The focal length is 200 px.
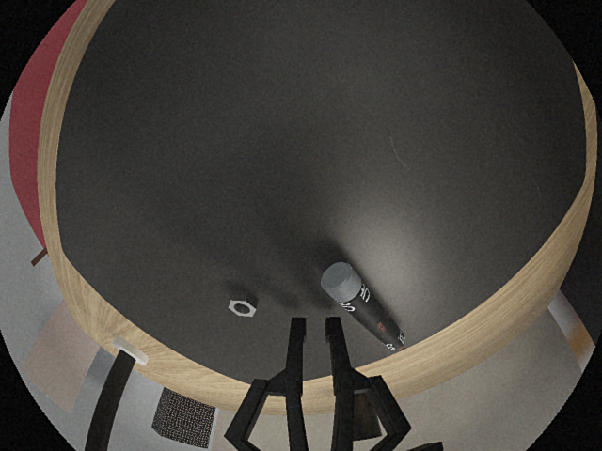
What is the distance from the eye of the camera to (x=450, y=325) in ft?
0.469

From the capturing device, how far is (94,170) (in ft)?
0.238

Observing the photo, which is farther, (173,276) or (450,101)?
(173,276)

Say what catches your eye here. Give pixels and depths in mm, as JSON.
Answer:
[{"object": "cup", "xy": [365, 419], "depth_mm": 214}, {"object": "marker", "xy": [361, 303], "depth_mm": 91}, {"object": "nut", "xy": [244, 299], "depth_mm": 106}]

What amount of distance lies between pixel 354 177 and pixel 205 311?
13.8cm

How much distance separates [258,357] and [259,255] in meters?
0.143

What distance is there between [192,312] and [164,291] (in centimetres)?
2.8

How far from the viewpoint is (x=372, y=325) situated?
0.101m

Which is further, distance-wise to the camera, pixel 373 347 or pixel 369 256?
pixel 373 347

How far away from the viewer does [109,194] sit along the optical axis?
8.1 centimetres

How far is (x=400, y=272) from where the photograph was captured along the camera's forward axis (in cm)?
10.2

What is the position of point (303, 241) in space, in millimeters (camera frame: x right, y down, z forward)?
(1, 7, 92)

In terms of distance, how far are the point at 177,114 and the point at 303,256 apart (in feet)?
0.292

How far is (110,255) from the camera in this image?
0.108 m

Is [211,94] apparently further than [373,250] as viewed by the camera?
No

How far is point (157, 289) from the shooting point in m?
0.122

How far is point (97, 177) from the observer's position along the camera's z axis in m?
0.075

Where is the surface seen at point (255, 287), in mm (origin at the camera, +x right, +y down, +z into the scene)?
(-27, 37, 111)
